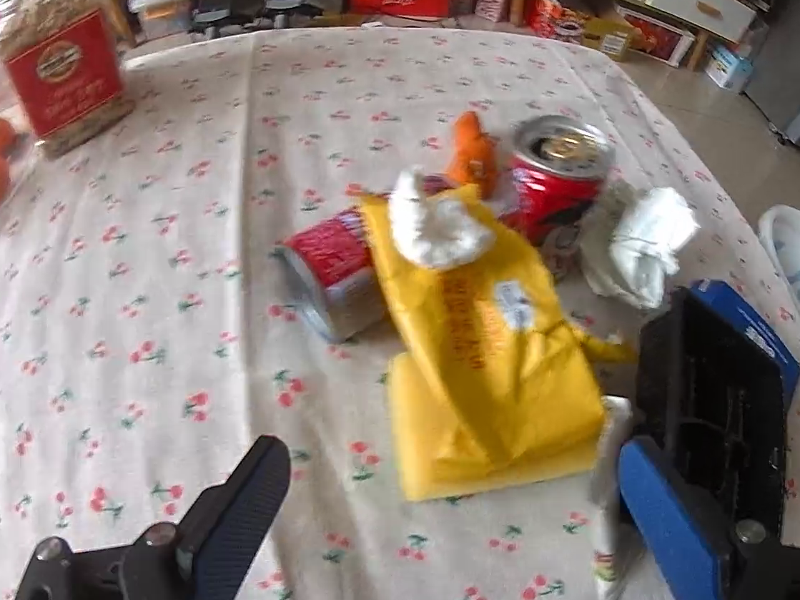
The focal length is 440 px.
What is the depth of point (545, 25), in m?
1.017
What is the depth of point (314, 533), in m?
0.158
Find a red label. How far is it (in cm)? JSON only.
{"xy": [334, 249], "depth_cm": 16.9}
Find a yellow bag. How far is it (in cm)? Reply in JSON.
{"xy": [497, 401], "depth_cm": 15.8}
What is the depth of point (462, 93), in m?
0.314
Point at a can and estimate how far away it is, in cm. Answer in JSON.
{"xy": [560, 159], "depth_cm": 18.0}
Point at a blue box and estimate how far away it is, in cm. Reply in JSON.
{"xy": [719, 288], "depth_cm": 24.6}
